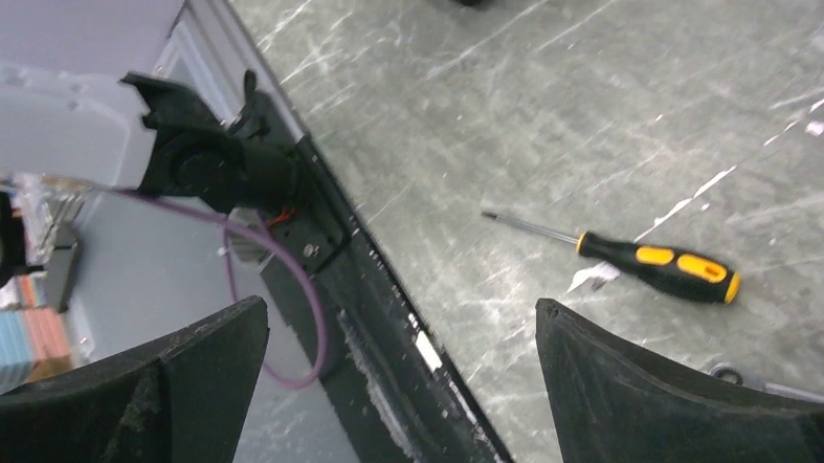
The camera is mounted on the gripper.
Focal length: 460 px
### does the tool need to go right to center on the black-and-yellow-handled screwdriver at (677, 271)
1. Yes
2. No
1. Yes

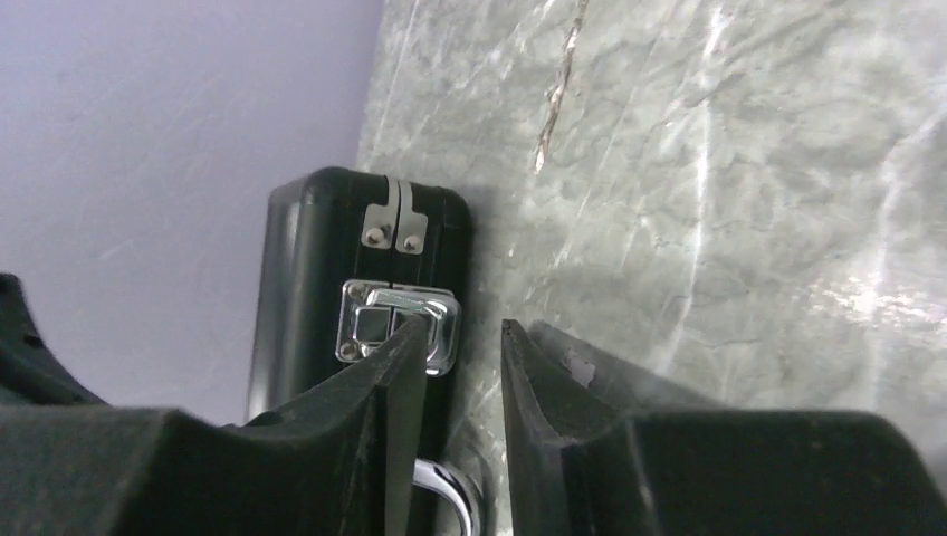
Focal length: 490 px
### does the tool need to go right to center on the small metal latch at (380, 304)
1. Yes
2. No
2. No

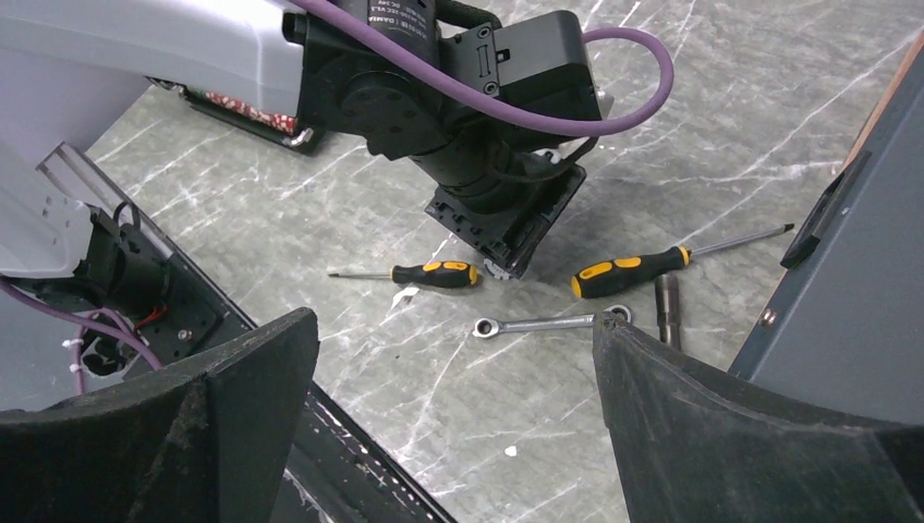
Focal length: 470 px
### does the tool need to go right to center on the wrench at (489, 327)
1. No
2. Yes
2. Yes

